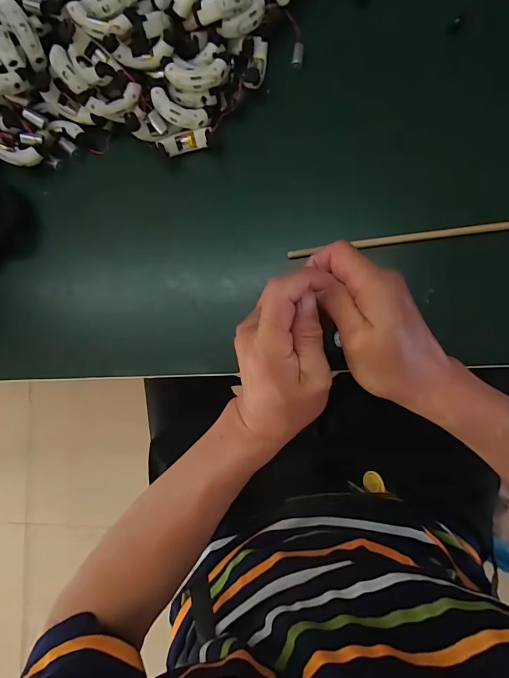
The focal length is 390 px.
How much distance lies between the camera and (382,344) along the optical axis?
251 mm

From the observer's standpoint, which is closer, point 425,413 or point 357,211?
point 425,413

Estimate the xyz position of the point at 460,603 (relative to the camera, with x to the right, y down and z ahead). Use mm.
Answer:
(149, 191, 279)

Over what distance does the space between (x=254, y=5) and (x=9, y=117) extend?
0.242 m

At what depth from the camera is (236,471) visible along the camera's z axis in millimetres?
308

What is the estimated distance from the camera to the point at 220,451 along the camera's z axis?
0.302 metres

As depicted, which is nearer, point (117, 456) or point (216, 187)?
point (216, 187)

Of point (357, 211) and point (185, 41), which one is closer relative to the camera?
point (185, 41)

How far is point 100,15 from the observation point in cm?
32.4

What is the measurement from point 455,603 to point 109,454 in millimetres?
1279

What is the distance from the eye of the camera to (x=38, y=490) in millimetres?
1197

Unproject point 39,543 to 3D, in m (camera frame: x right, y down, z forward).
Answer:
(-0.665, 0.634, 1.195)

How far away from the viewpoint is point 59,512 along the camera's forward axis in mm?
1239

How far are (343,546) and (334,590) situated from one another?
0.065 meters

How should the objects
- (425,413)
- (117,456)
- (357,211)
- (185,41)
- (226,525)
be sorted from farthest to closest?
(117,456) → (357,211) → (226,525) → (185,41) → (425,413)

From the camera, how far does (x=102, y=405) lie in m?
1.337

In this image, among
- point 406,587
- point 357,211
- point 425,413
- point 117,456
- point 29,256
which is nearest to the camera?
point 425,413

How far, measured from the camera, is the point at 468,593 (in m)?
0.303

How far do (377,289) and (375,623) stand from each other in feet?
0.781

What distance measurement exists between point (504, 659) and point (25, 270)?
49.5cm

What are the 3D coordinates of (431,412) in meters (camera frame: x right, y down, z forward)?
(0.121, 0.050, 0.264)

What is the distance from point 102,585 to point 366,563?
0.737 feet

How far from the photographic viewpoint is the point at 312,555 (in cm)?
37.9
